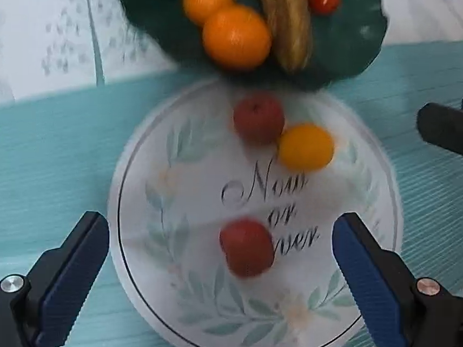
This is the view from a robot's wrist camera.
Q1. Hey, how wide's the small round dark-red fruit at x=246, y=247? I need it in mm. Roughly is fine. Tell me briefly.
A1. Close to 27 mm.

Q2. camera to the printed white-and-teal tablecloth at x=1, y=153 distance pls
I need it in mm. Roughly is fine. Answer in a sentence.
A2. The camera is 199 mm from the printed white-and-teal tablecloth at x=1, y=153.

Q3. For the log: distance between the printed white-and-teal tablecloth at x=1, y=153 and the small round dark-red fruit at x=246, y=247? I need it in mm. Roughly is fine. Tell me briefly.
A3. About 175 mm, straight-line.

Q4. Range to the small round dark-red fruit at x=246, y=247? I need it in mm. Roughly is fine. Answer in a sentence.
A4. Its depth is about 170 mm.

